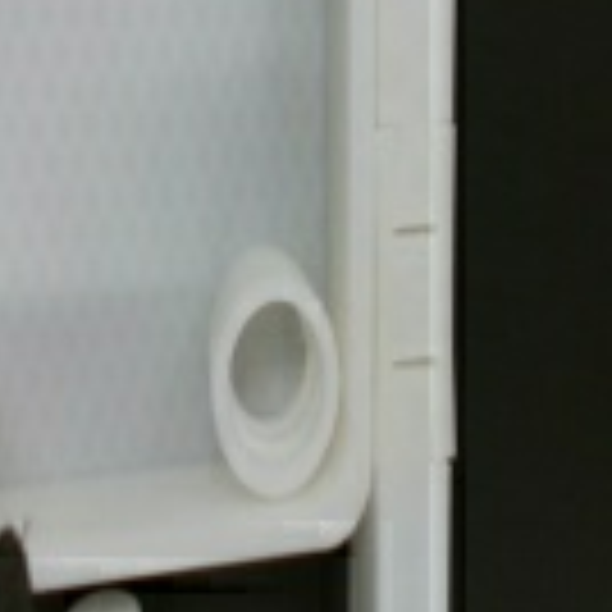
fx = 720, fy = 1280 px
camera depth of pixel [221, 25] - 19.6cm
camera depth of pixel [194, 107] - 19.7cm
camera depth of pixel [116, 308] - 20.0cm
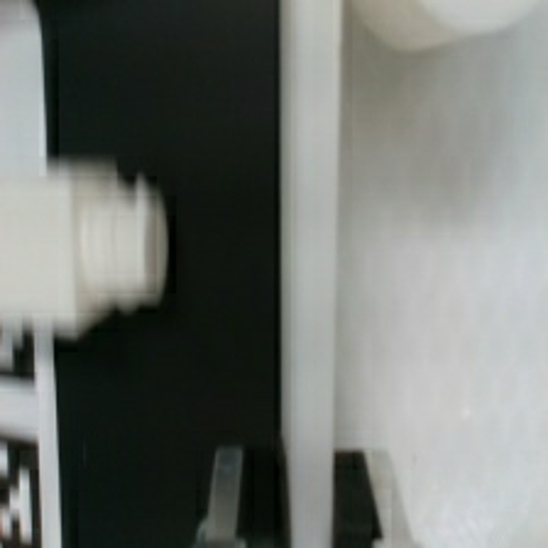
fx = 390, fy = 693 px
camera depth of pixel [196, 289] - 16.7cm
camera depth of pixel [250, 370] - 16.6cm
camera depth of pixel [395, 45] - 12.4cm
